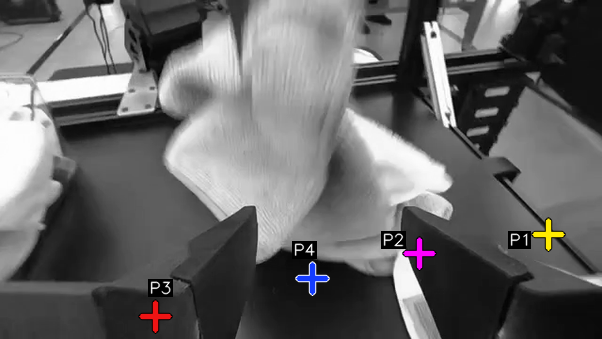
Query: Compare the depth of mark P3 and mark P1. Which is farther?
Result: That would be mark P1.
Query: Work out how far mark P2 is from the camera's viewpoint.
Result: Around 9.3 cm.
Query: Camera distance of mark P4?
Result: 26.4 cm.
